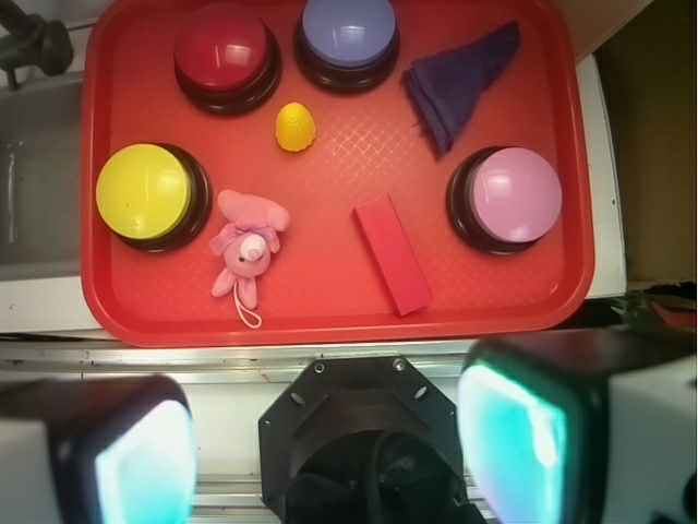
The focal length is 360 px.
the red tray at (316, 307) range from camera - 28.8 centimetres.
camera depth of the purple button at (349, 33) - 26.5 centimetres.
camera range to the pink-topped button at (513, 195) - 25.9 centimetres.
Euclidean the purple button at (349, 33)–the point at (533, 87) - 16.7 centimetres.
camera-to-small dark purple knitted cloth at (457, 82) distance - 28.9 centimetres.
